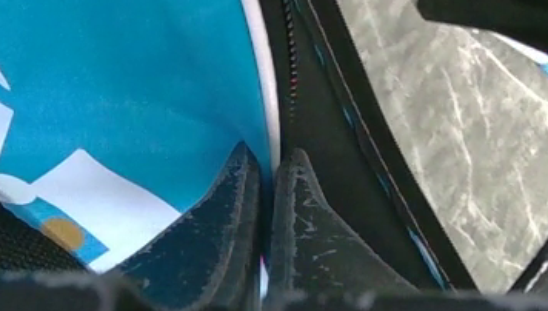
In this photo, does the surface at (113,145) lie less than 81 mm from the point the shot was taken from? No.
Compute the depth of the surface at (73,171) in camera coordinates. (Unit: mm) No need to be exact. 210 mm.
Please tell me the depth of the surface at (100,63) as seen from the camera. (Unit: mm) No need to be exact. 179 mm, roughly.
From where this photo was taken, how far away is the surface at (199,279) in mm? No need to be exact. I'd say 79 mm.
How far does the camera sit from the surface at (91,253) in mm? No need to be exact. It's 224 mm away.
Less than 140 mm from the camera: is that where the surface at (14,224) is? No.
How far from the camera would you say the surface at (439,148) is in mm? No need to be exact. 339 mm or so.
